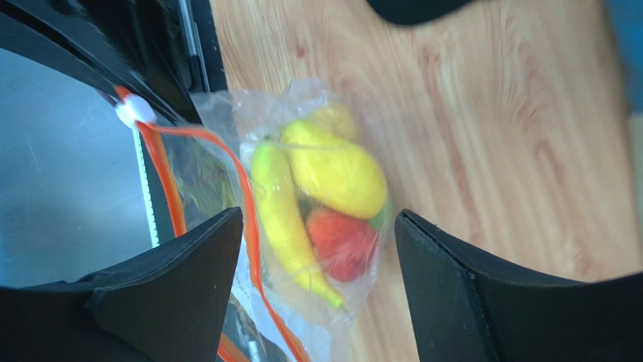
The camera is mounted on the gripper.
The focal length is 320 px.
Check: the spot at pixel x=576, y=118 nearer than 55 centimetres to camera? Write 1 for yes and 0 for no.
1

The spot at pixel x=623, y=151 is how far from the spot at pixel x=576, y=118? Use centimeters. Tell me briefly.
Estimated: 5.7 centimetres.

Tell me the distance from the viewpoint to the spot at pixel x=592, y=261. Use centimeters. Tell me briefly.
It's roughly 34.8 centimetres from the lens.

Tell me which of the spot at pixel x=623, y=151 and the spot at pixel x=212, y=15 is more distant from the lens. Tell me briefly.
The spot at pixel x=212, y=15 is further.

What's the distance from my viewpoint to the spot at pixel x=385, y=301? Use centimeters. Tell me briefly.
About 39.6 centimetres.

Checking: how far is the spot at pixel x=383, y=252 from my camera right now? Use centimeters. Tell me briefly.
40.0 centimetres.

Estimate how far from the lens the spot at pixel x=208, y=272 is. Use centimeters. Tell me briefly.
10.8 centimetres from the camera.

